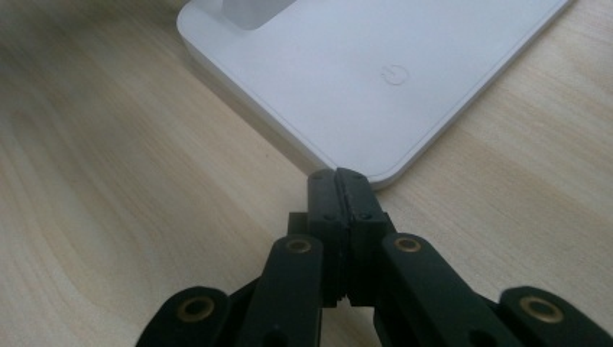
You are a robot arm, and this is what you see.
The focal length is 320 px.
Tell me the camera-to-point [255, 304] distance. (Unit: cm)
5.0 cm

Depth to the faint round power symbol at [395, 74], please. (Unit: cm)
12.1 cm

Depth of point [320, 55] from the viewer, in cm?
12.8 cm

